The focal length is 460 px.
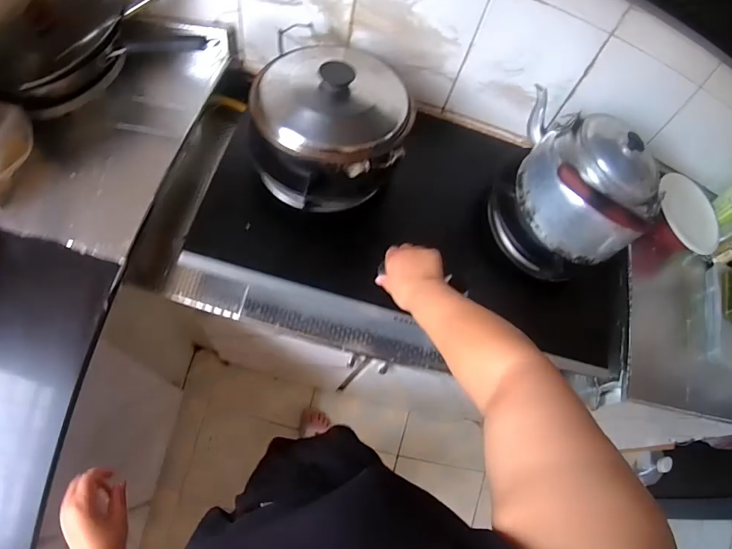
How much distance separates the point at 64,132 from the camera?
2.223 ft

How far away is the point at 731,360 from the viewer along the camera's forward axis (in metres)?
0.697

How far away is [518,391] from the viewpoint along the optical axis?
0.347 m

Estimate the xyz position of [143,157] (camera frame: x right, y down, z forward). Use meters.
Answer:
(-0.363, -0.195, 0.677)

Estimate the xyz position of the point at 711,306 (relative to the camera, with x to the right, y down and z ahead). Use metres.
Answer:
(0.727, 0.065, 0.758)

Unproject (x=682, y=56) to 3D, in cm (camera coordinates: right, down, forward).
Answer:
(53.9, -35.4, 56.6)

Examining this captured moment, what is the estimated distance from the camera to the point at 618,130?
1.932ft

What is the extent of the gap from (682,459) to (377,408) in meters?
1.030

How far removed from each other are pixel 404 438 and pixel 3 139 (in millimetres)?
1289

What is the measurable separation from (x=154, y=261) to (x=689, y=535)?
2.040m

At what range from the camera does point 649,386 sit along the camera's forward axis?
0.725 metres

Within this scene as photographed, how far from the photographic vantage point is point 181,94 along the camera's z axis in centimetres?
74.2

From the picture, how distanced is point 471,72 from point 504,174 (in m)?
0.190

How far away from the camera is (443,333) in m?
0.494

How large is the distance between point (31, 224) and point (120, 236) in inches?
6.96

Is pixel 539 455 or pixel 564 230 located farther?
pixel 564 230

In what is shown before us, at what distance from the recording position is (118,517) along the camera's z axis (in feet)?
1.247

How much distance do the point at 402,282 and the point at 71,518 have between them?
483 mm

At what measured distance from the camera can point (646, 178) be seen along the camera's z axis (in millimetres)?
573
